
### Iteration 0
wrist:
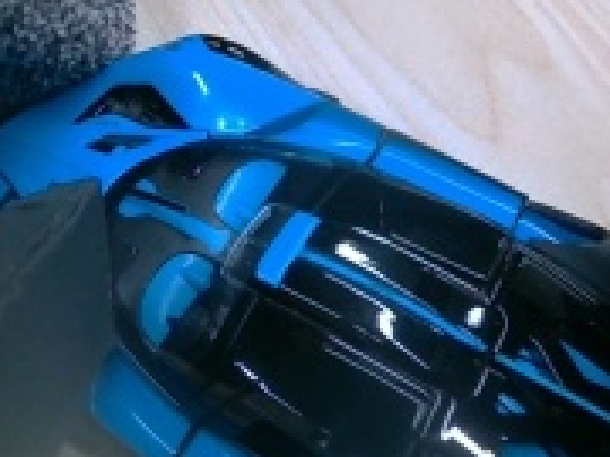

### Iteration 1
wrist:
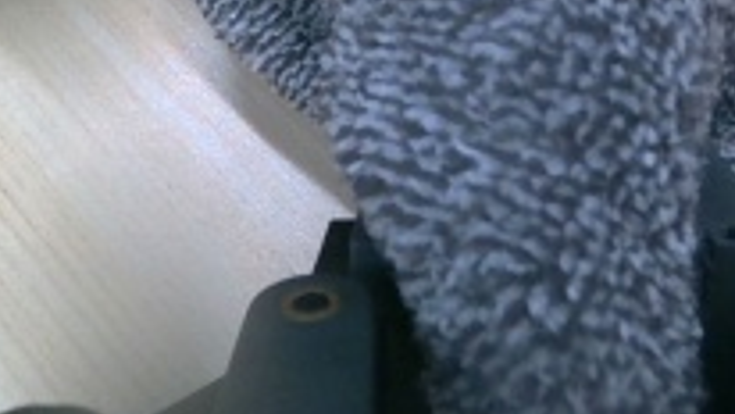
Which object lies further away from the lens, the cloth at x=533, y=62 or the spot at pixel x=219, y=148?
spot at pixel x=219, y=148
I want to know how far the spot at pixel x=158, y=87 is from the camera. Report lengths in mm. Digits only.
137
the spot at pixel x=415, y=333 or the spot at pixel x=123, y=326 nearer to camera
spot at pixel x=415, y=333
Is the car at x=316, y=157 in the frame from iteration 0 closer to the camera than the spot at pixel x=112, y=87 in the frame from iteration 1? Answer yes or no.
yes
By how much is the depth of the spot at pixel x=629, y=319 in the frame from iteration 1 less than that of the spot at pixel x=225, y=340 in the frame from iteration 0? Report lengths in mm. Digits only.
28
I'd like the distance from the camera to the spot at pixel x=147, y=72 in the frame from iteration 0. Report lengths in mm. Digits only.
127
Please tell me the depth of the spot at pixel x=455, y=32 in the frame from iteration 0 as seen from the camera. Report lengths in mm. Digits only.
160
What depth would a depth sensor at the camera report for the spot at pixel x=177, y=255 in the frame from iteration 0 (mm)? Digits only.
108
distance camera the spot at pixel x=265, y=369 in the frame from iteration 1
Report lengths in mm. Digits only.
66
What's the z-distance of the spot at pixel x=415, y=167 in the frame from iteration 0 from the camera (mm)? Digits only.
114
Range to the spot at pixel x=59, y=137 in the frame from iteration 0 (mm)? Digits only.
124
